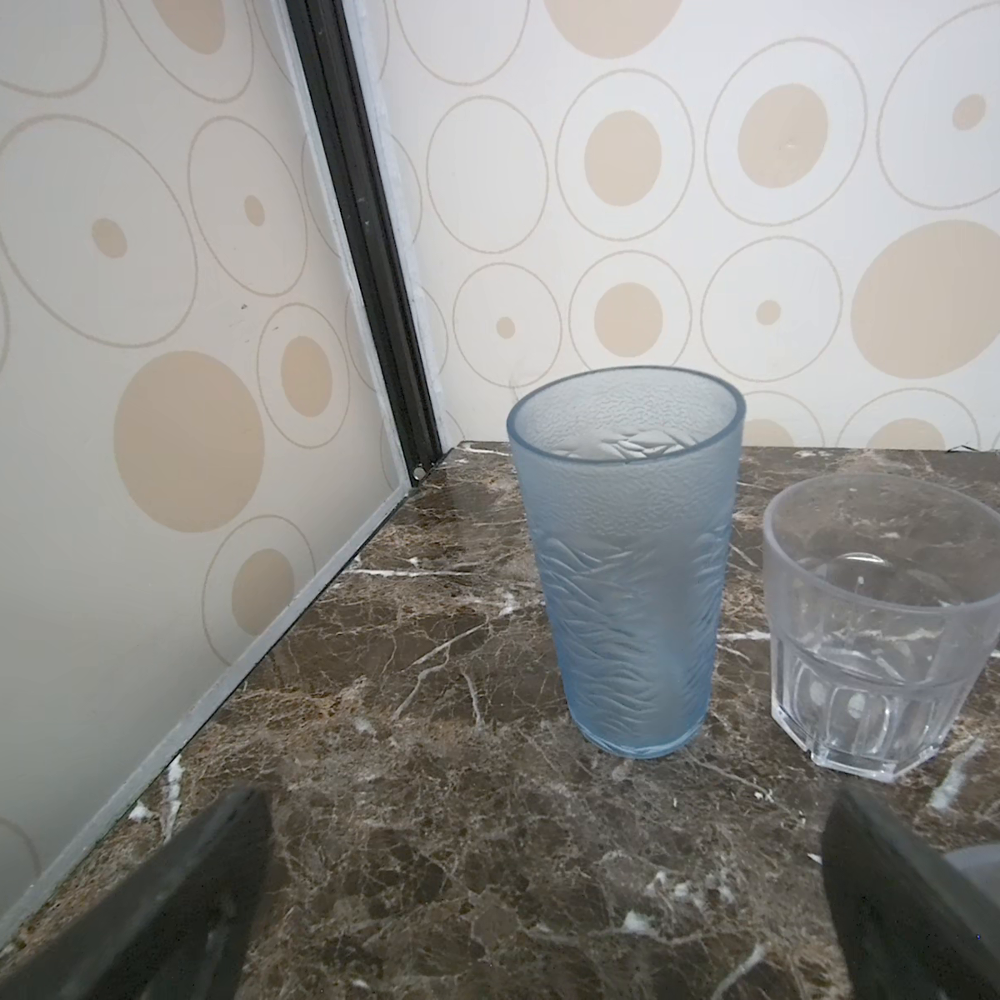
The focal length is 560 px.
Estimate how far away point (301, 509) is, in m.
0.442
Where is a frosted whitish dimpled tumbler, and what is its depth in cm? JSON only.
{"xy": [893, 564], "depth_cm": 24.5}
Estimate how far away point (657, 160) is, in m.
0.420
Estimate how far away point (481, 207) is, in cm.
47.0
